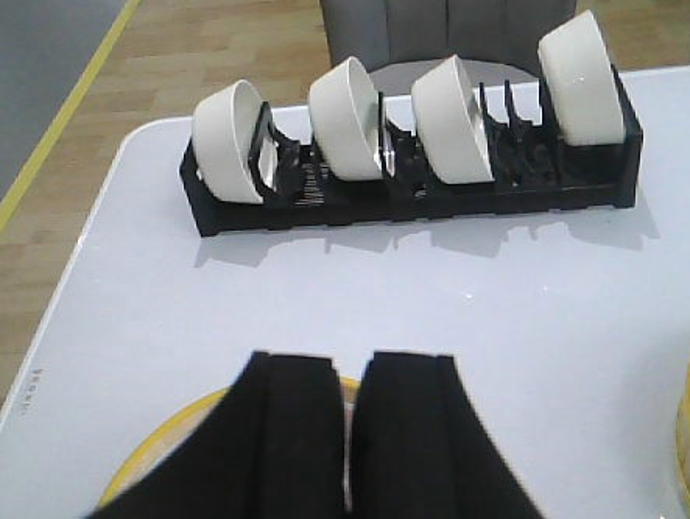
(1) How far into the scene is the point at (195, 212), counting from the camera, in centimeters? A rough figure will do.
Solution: 71 centimeters.
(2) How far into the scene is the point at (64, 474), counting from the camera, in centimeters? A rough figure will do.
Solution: 55 centimeters.
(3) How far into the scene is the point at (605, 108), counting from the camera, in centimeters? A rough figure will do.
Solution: 63 centimeters.
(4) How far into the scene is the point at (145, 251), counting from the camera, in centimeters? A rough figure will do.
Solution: 72 centimeters.
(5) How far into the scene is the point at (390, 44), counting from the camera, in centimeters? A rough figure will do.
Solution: 149 centimeters.
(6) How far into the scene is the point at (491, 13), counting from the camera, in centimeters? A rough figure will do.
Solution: 140 centimeters.
